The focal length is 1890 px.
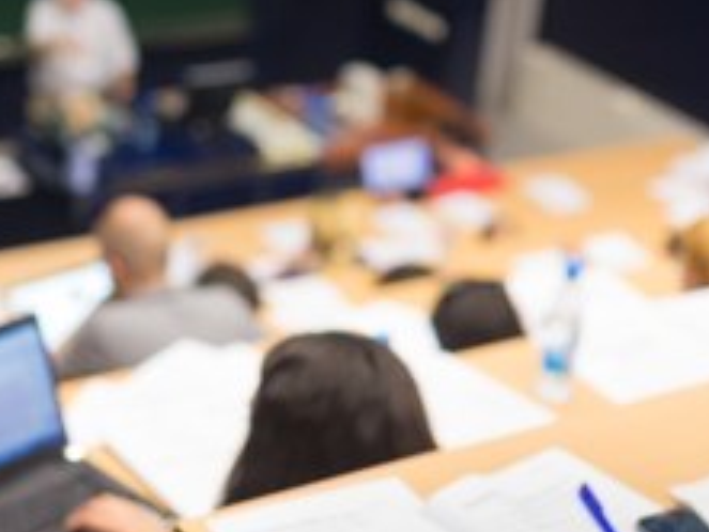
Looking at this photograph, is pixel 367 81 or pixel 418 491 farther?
pixel 367 81

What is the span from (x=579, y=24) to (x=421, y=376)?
6.49m

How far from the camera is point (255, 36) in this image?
352 inches

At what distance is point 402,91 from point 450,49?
1.16 metres

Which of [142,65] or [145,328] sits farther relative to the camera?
[142,65]

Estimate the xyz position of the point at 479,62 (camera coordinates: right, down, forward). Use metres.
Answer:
(0.60, -0.98, 9.09)

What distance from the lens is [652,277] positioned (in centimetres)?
531

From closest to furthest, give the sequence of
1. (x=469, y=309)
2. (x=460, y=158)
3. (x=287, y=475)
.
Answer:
(x=287, y=475) < (x=469, y=309) < (x=460, y=158)

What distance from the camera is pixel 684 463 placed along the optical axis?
82.5 inches

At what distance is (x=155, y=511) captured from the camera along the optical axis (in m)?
2.65

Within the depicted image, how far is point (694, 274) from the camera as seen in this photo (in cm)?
399

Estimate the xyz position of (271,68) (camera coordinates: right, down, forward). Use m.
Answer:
(-0.40, -0.95, 9.09)

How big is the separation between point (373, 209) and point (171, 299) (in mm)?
2289

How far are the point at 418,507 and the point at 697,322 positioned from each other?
57.1 inches

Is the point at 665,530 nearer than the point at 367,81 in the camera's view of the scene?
Yes

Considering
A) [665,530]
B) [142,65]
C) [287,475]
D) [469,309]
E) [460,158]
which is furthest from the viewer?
[142,65]

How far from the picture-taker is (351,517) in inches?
75.2

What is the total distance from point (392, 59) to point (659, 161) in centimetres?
249

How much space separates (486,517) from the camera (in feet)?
6.39

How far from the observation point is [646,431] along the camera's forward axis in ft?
7.16

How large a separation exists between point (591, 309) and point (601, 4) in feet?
19.1

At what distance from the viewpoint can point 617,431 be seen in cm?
218

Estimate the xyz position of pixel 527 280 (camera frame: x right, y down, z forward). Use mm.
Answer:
(428, 36, 4658)
